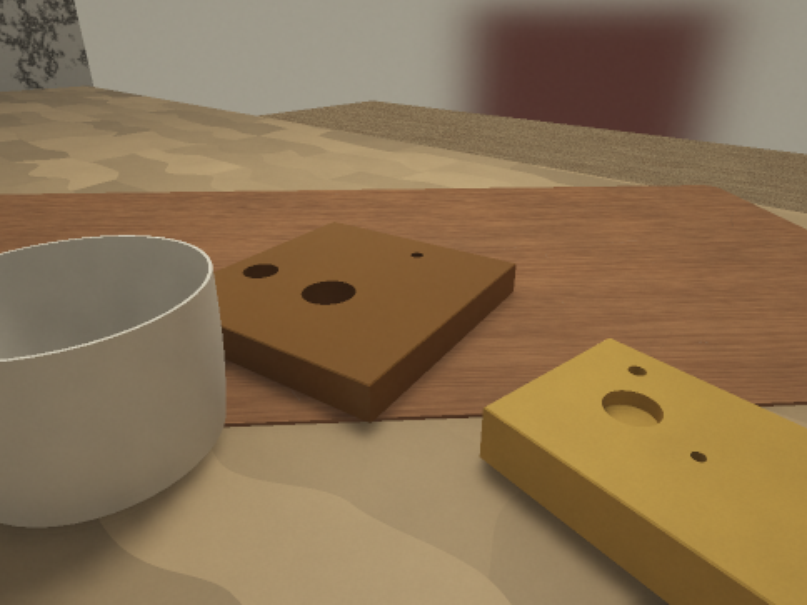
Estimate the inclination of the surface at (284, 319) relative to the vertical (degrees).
90 deg
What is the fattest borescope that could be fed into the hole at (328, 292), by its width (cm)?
2.4 cm
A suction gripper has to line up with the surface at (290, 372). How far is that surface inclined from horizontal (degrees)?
90 deg
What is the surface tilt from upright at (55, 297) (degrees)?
2 deg
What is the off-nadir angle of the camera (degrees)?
63 deg
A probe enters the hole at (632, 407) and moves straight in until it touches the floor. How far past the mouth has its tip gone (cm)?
0.5 cm
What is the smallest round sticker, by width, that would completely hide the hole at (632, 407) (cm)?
1.7 cm
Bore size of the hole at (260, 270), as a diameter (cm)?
1.7 cm
